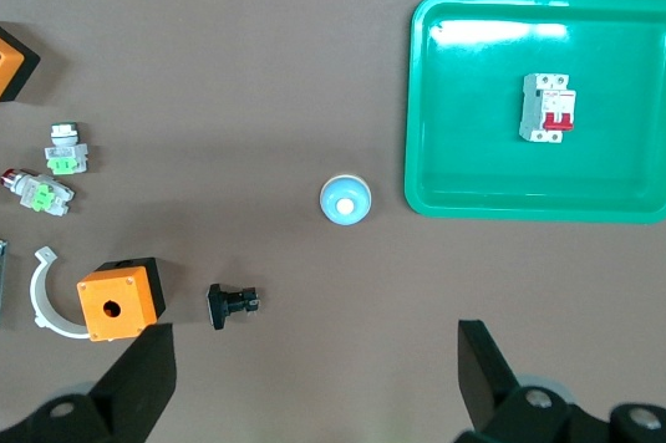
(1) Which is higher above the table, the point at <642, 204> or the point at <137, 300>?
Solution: It's the point at <137, 300>.
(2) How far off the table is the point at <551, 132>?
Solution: Its height is 5.6 cm.
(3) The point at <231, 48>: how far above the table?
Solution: It's 0.0 cm up.
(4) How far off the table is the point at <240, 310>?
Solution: Its height is 1.8 cm.
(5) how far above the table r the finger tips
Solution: The tips are 44.5 cm up.
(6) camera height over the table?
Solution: The camera is at 59.6 cm.
